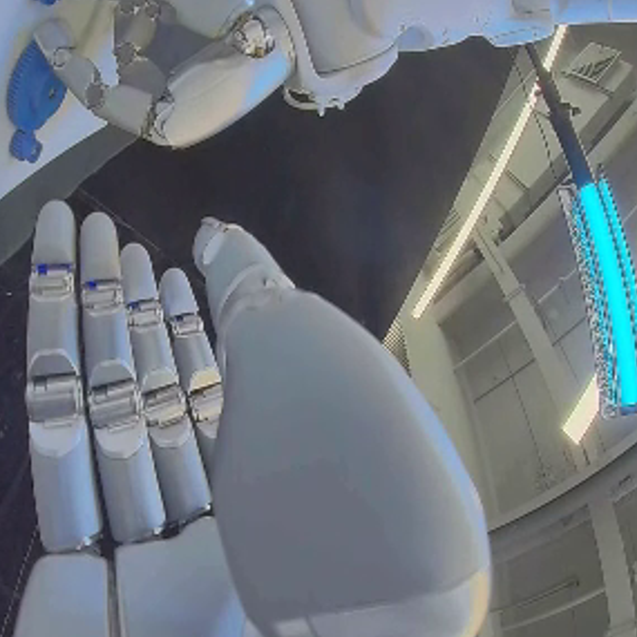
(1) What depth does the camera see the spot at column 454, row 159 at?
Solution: It's about 107.9 cm away.
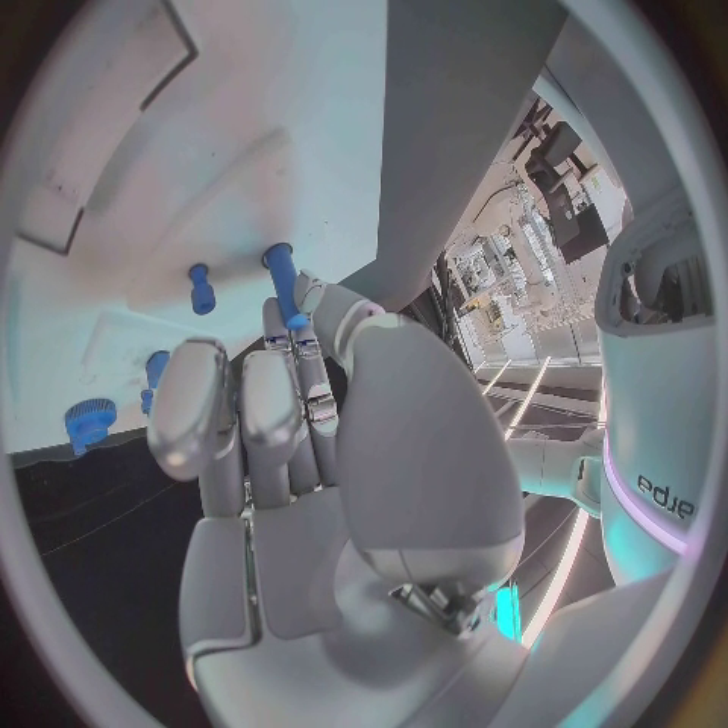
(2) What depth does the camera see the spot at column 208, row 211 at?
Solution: It's about 7.1 cm away.
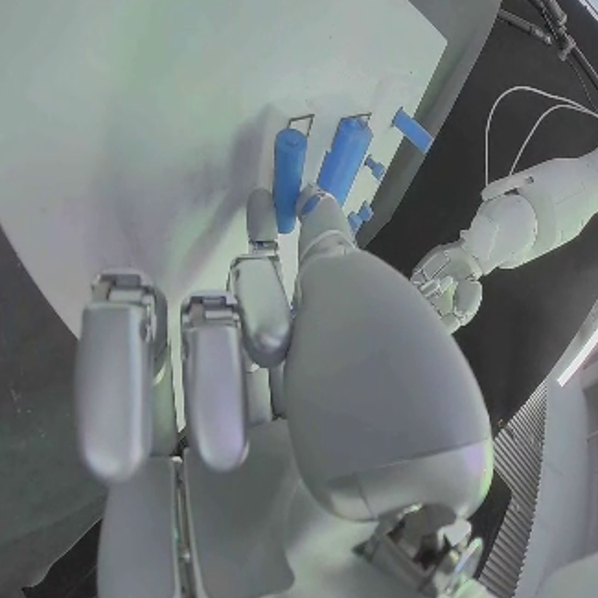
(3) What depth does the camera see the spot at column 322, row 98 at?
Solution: It's about 12.7 cm away.
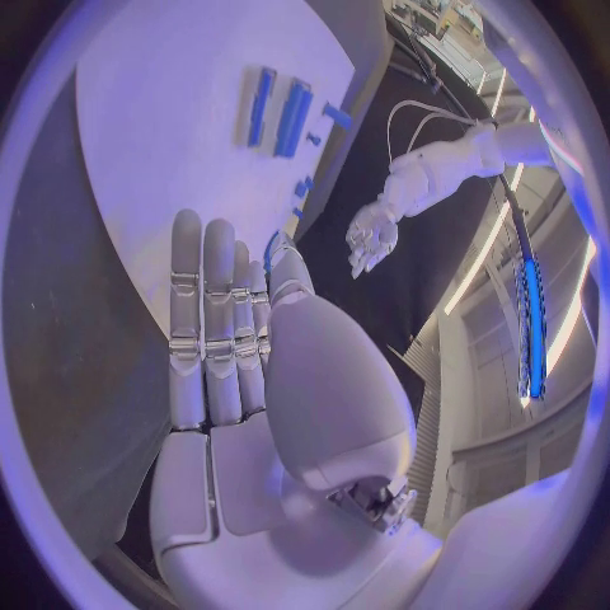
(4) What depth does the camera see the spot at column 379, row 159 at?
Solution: It's about 60.4 cm away.
